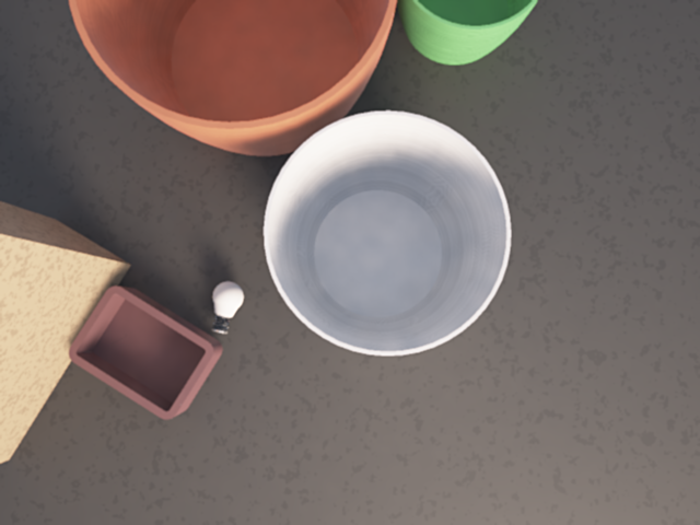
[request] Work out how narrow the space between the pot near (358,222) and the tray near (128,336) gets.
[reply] 84 millimeters
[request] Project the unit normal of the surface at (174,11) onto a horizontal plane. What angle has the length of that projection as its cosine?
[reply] 13 deg
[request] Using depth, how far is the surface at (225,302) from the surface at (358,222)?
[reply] 128 millimeters
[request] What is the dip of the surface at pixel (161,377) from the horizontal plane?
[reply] 0 deg
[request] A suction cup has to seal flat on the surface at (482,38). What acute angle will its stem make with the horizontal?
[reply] 3 deg
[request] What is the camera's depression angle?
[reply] 85 deg
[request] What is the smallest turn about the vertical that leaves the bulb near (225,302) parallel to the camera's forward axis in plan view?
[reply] 15 deg
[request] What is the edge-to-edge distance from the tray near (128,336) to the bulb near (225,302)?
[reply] 6 millimeters
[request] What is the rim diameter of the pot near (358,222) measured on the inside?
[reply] 149 millimeters
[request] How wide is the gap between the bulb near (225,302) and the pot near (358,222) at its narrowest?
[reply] 55 millimeters
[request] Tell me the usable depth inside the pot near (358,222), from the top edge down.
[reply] 130 millimeters
